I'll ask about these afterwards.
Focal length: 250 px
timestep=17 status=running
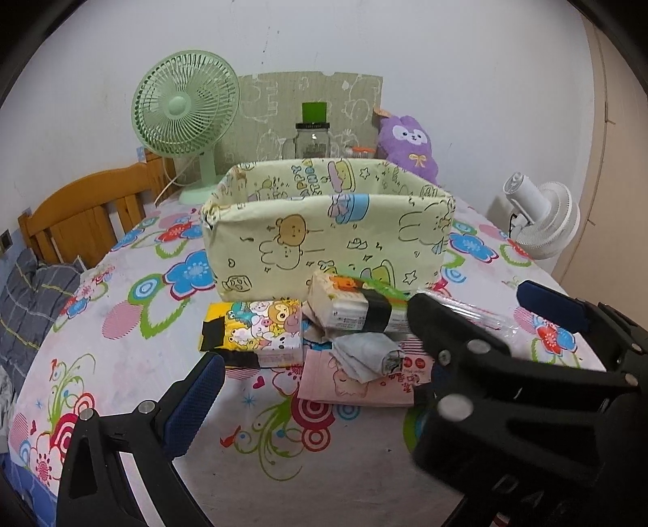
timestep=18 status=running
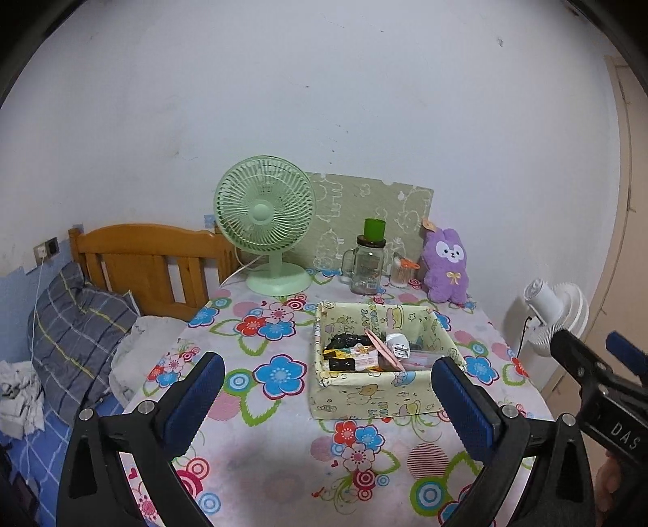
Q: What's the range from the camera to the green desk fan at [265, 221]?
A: 18.6 inches
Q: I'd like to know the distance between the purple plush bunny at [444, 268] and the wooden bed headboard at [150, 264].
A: 37.8 inches
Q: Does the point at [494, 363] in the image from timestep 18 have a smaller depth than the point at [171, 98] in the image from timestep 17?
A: no
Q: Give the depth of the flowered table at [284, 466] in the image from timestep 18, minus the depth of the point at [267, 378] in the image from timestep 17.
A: 2.9 inches
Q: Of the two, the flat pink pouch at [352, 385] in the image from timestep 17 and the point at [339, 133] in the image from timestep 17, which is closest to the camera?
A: the flat pink pouch at [352, 385] in the image from timestep 17
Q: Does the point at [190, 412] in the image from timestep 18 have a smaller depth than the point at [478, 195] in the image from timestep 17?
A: yes
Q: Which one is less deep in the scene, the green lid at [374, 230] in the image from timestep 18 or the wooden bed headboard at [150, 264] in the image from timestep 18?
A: the green lid
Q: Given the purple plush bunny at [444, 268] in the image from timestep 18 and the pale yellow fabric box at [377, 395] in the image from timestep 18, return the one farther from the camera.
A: the purple plush bunny
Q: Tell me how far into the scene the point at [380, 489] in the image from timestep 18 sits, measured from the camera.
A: 8.2 inches
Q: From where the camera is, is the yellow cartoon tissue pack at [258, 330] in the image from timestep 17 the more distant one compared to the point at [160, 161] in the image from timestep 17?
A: no
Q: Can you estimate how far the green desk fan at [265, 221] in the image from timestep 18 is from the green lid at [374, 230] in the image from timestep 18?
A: 10.0 inches
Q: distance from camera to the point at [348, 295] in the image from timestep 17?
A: 6.1 inches
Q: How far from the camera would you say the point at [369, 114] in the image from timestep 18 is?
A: 21.9 inches
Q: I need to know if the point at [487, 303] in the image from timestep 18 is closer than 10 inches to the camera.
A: no
